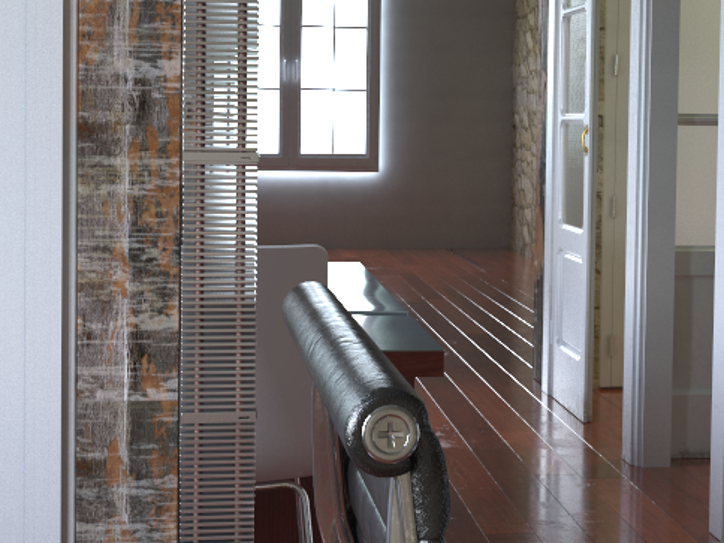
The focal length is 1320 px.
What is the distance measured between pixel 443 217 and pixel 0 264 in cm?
998

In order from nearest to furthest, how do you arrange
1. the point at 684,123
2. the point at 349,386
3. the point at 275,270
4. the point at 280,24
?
the point at 349,386
the point at 275,270
the point at 684,123
the point at 280,24

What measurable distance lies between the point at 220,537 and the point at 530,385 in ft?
12.7

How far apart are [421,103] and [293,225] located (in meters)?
1.56

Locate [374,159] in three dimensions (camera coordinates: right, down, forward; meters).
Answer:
(0.11, -0.99, 11.65)

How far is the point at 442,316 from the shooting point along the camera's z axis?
7.80 metres

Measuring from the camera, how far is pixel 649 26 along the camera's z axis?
14.1 feet

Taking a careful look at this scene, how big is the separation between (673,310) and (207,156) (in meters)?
2.86

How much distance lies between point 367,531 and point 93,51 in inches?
49.1

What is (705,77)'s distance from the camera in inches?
175

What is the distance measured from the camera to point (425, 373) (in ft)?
9.33

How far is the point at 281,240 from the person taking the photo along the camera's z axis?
38.6ft

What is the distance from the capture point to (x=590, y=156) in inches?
196

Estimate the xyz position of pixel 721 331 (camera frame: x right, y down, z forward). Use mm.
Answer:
(991, 165, 3634)

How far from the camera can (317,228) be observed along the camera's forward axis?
11792 mm

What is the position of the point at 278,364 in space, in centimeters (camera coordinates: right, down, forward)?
(-15, 17, 247)

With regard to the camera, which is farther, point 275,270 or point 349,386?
point 275,270

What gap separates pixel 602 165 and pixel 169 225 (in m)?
3.86

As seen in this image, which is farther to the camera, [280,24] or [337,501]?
[280,24]

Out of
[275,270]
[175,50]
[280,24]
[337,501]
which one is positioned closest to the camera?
[337,501]

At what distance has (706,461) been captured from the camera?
4532mm

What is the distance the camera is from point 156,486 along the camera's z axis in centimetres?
207

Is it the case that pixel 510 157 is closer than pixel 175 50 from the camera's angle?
No
